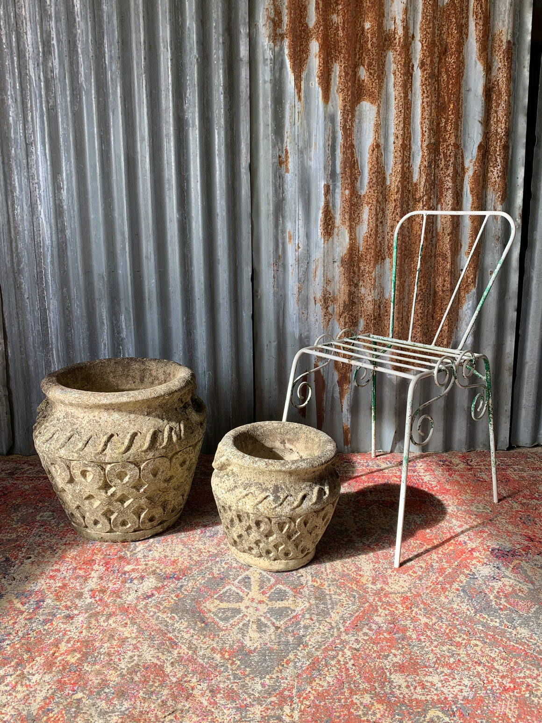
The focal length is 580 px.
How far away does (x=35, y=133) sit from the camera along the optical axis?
2.94 meters

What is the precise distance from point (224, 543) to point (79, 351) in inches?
55.4

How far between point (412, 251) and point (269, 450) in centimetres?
138

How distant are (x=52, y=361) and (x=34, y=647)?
171 cm

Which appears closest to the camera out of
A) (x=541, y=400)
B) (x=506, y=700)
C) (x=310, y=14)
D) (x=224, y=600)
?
(x=506, y=700)

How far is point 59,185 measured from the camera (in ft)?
9.84

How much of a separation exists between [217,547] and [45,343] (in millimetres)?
1547

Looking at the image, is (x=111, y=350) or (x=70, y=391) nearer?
(x=70, y=391)

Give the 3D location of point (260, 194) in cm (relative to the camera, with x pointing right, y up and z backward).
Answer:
(-5, 89, -306)

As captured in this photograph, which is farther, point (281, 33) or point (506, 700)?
point (281, 33)

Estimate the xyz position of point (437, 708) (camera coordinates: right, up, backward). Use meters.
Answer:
(0.46, -0.96, -1.59)

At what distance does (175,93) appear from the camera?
2904 millimetres

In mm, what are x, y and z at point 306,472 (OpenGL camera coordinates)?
(130, -409, -2123)

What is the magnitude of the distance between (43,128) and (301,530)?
7.72 ft

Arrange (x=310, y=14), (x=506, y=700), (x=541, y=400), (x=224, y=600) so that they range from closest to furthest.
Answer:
1. (x=506, y=700)
2. (x=224, y=600)
3. (x=310, y=14)
4. (x=541, y=400)

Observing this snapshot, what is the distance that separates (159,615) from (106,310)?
1705 millimetres

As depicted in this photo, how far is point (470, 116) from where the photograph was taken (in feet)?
9.77

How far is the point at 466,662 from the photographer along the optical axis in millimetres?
1759

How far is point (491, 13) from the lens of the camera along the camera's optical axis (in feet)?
9.42

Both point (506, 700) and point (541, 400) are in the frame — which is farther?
point (541, 400)

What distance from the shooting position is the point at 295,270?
3.13 metres

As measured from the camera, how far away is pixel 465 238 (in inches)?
122

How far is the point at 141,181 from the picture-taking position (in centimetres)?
300
